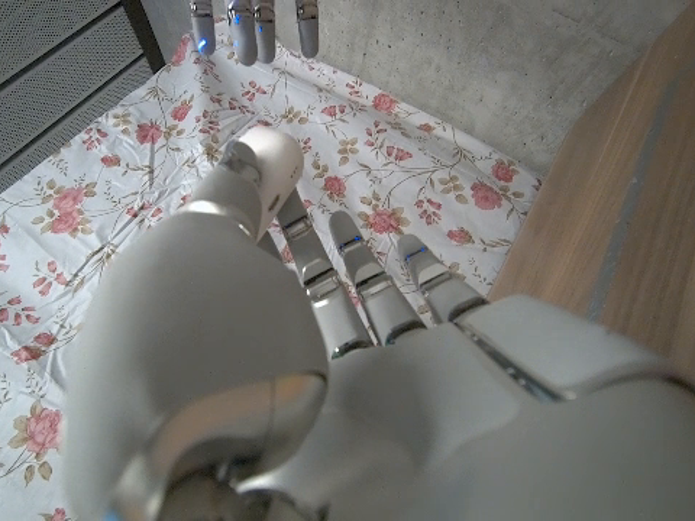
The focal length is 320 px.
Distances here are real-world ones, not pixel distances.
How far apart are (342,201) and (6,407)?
2.080 feet

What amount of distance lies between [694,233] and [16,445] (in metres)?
0.775

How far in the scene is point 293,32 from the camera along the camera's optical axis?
0.952m

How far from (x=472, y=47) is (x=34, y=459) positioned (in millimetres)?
1040

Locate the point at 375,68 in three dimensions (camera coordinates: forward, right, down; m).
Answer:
(0.903, 0.071, -0.479)

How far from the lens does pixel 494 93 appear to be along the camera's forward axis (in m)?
0.785

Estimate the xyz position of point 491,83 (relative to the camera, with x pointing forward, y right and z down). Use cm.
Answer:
(77.5, 31.8, -36.6)

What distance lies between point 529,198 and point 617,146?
0.759ft

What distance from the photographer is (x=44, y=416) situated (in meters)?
0.423

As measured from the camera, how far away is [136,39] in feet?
4.315

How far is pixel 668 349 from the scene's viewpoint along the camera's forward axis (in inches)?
8.64

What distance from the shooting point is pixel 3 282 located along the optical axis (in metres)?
0.495

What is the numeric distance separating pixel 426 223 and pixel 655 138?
13.06 inches

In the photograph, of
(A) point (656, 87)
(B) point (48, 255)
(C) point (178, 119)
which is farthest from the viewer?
(C) point (178, 119)

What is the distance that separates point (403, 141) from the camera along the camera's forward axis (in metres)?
0.728

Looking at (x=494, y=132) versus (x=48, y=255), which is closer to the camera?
(x=48, y=255)

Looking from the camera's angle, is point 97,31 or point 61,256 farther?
point 97,31

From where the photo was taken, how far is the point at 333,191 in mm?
682

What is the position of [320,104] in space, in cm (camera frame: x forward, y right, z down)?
(76.1, -6.7, -33.5)

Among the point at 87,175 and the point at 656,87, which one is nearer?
the point at 656,87

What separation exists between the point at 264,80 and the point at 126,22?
964mm

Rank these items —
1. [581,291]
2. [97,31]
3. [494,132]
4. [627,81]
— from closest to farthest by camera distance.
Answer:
1. [581,291]
2. [627,81]
3. [494,132]
4. [97,31]

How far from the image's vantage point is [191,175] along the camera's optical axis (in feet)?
2.066
